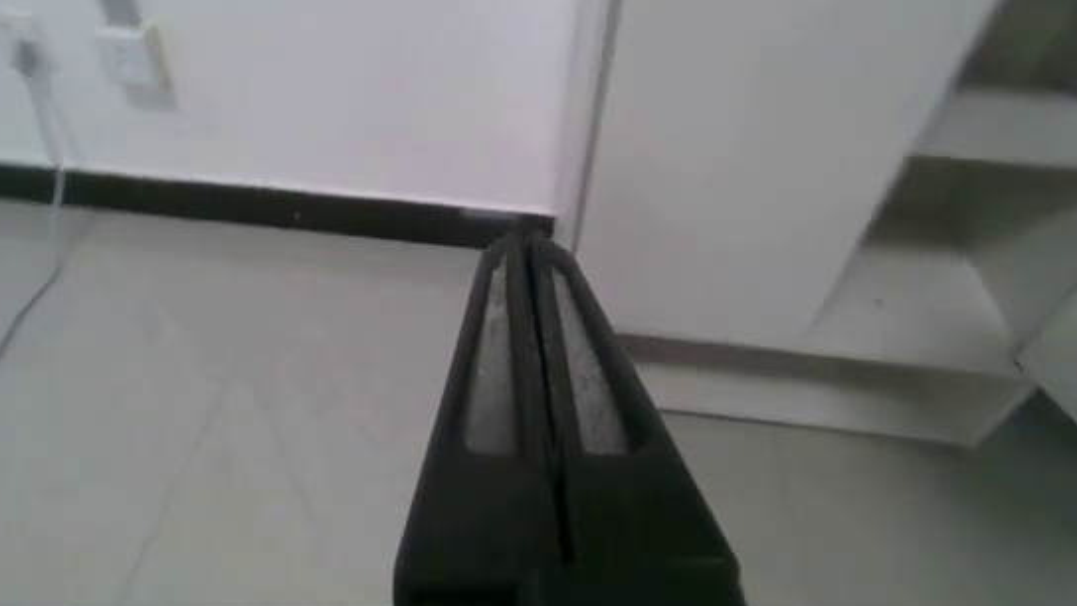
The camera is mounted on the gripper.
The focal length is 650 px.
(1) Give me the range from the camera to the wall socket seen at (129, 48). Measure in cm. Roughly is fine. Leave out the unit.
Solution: 71
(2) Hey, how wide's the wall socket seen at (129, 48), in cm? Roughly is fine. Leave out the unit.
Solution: 7
